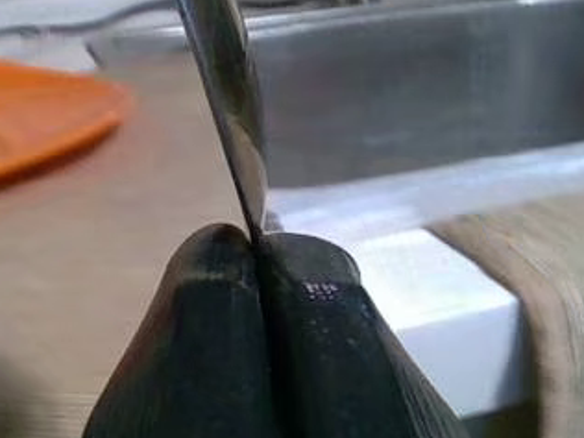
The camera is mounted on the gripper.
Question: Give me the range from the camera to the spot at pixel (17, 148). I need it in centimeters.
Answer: It's about 31.1 cm away.

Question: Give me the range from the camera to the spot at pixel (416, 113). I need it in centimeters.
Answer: It's about 74.2 cm away.

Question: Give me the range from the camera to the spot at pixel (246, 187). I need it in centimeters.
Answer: It's about 9.0 cm away.

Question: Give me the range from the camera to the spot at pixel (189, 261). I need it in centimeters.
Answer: It's about 8.6 cm away.

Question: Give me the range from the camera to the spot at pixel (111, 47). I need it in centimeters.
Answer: It's about 58.8 cm away.

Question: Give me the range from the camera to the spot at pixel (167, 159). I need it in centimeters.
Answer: It's about 31.1 cm away.

